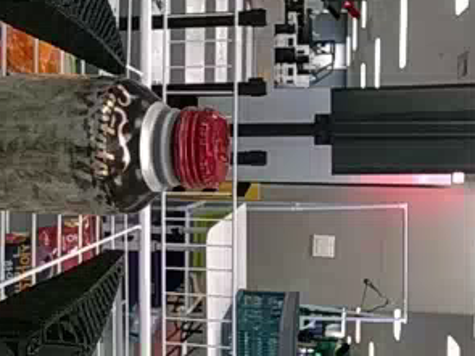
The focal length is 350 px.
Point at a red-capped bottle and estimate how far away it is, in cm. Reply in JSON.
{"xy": [200, 147], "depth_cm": 15.1}
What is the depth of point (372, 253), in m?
1.954
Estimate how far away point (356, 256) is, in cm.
196.9
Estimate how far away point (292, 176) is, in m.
2.066
